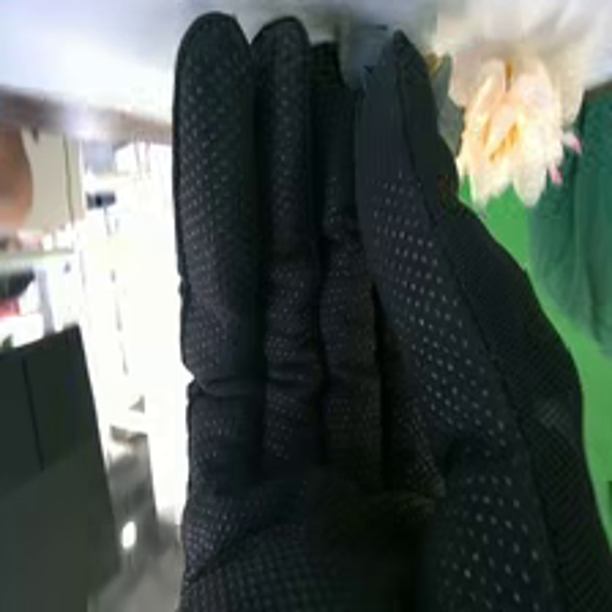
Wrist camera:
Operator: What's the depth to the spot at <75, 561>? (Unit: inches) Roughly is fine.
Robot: About 27in from the camera.
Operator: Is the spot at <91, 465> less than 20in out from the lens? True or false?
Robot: false
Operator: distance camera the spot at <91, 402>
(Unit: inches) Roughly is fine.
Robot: It's 30in away.
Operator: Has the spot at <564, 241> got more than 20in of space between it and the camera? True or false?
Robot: true
